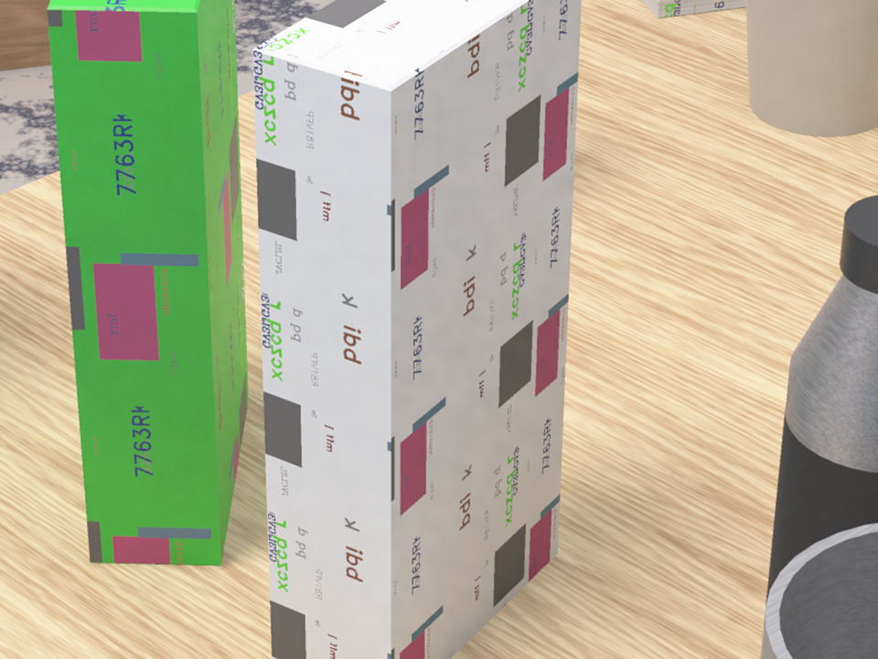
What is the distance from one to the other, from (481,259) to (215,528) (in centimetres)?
13.6

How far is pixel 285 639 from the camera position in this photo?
0.685 meters

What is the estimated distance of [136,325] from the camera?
0.690 m

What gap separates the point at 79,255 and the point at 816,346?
0.200 metres

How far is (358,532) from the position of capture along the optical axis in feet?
2.131

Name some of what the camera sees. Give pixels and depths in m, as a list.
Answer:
- box [154,269]: 0.680 m

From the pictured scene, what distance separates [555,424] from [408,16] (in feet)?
0.488

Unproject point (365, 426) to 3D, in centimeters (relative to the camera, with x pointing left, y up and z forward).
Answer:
(1.9, -2.5, 63.1)

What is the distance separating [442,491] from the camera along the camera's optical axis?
2.169 ft

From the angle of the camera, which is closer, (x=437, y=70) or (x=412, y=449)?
(x=437, y=70)

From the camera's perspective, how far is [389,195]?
592 mm

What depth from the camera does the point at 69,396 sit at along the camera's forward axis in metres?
0.810

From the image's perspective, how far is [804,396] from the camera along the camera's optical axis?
2.072 feet

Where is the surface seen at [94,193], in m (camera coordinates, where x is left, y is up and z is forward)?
(0.092, 0.036, 0.669)

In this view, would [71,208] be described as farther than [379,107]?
Yes

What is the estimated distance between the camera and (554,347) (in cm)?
69.5

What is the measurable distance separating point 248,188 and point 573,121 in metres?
0.290
